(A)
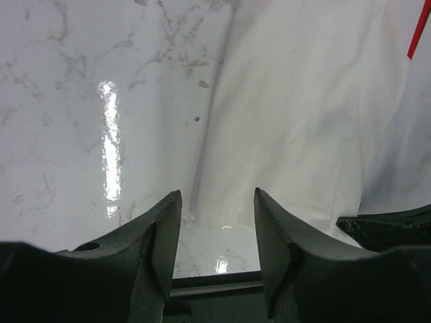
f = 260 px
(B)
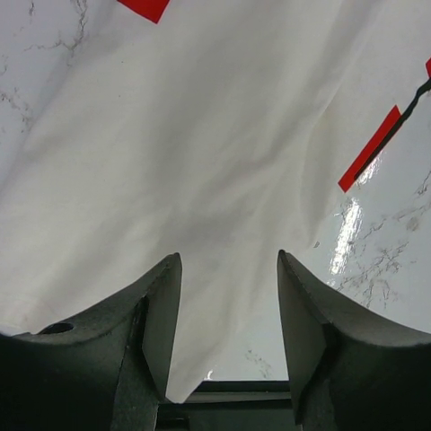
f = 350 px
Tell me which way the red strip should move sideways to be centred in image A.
Left.

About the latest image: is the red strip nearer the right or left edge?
Right.

